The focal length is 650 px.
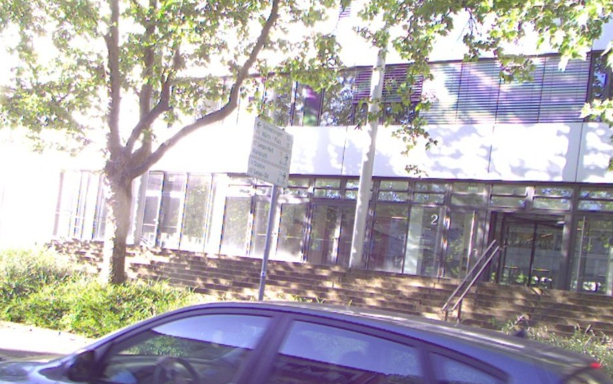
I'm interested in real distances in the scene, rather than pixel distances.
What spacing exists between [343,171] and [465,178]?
425cm

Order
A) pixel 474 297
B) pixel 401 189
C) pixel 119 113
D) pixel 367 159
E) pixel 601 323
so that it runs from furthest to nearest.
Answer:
pixel 401 189 → pixel 367 159 → pixel 474 297 → pixel 601 323 → pixel 119 113

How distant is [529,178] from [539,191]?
4901mm

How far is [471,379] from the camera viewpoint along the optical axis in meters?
2.46

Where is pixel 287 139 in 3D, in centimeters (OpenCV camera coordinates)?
(-28, -70, 944)

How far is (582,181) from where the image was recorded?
65.4 feet

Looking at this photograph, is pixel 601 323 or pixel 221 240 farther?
pixel 221 240

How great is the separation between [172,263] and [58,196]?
12747 mm

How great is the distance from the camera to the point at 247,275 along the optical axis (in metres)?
18.7

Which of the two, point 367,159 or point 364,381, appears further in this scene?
point 367,159

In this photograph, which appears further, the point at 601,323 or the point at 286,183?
the point at 601,323

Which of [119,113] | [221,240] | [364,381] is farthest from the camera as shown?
[221,240]

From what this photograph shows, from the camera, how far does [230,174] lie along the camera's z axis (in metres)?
25.9

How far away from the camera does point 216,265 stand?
19.6 meters

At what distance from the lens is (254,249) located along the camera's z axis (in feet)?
89.1

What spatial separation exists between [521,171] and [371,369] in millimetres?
18386

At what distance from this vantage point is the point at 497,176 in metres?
21.0

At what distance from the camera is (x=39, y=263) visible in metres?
13.0

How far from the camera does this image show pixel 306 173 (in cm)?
2401

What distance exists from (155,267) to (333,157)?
761 centimetres

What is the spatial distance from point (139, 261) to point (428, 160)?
9918mm

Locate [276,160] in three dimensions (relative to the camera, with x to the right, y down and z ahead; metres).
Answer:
(-0.44, -0.41, 9.21)

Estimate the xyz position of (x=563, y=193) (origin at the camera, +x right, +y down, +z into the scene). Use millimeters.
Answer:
(9259, 130, 24769)
